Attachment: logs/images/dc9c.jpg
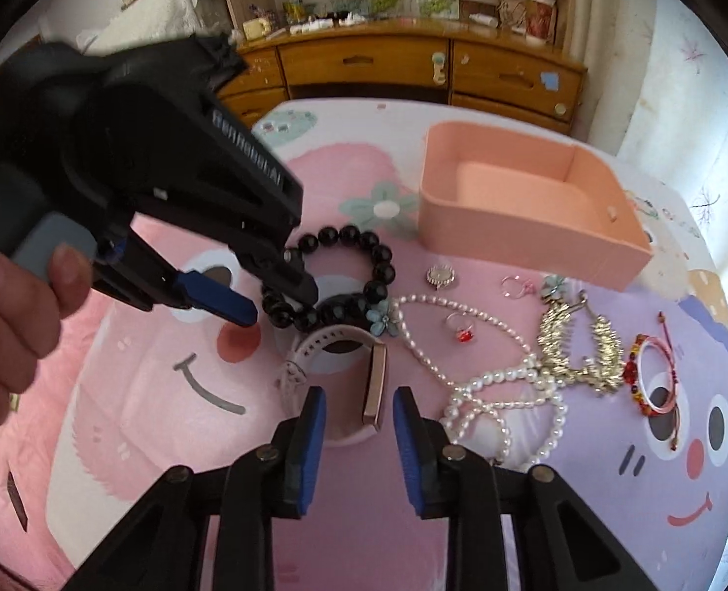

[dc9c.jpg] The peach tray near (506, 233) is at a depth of 173 millimeters.
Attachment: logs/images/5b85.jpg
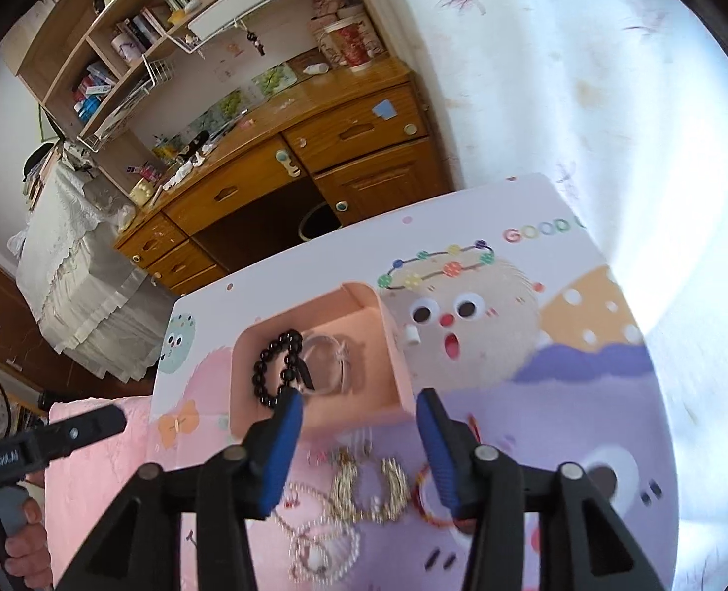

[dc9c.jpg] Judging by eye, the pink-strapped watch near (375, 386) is 138 millimeters from the camera.
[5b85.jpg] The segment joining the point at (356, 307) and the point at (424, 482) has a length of 186 millimeters.
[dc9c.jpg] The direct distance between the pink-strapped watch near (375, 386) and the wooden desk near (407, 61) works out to 807 millimeters.
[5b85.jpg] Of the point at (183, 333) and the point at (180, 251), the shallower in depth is the point at (183, 333).
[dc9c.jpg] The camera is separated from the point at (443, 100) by 669 millimeters.
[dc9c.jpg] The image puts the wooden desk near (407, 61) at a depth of 602 millimeters.
